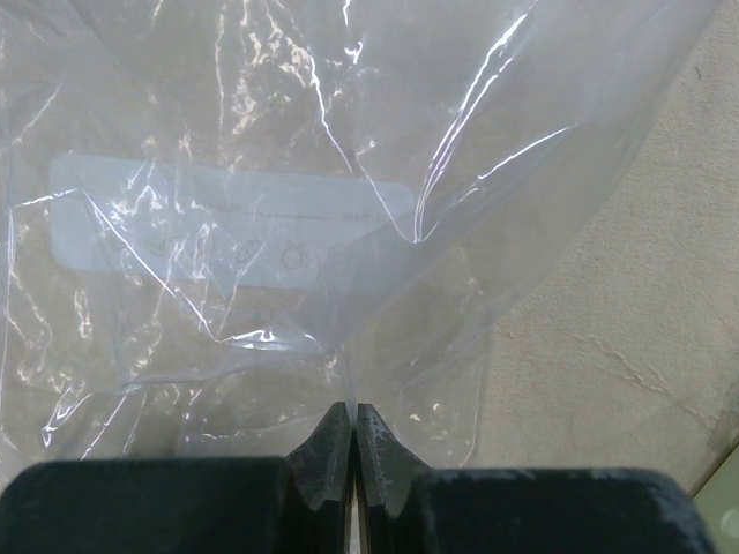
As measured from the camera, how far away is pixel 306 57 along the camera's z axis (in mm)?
163

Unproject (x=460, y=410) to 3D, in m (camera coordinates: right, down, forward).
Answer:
(0.033, 0.048, 0.182)

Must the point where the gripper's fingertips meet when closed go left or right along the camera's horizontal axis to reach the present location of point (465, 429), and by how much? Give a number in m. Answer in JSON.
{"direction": "right", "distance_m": 0.040}

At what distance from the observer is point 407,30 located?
16.2 cm

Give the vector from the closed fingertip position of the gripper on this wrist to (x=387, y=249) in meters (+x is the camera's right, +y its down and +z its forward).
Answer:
(0.010, -0.047, 0.024)

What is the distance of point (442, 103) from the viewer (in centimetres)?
16.5

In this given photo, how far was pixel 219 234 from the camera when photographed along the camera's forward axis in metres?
0.170

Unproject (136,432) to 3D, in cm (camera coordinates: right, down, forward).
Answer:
(-8.6, 5.8, 18.3)

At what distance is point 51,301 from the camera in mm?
176

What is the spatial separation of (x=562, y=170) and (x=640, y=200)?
29mm

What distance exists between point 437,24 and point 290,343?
117 mm

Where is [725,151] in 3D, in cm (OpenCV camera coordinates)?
(11.9, -4.2, 16.8)

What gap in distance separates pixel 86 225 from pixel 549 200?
159mm

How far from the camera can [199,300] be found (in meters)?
0.174

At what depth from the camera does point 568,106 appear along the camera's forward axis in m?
0.165

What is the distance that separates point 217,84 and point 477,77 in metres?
0.085

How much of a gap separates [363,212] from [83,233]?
9.7 centimetres

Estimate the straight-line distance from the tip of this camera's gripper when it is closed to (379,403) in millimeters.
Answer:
36

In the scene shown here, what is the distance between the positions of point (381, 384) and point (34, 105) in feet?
0.495

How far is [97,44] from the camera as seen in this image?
16.2 cm

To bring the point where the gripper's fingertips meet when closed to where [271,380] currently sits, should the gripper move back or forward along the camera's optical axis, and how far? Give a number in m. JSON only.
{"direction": "forward", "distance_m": 0.035}

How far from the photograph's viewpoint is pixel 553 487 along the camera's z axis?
0.108 feet
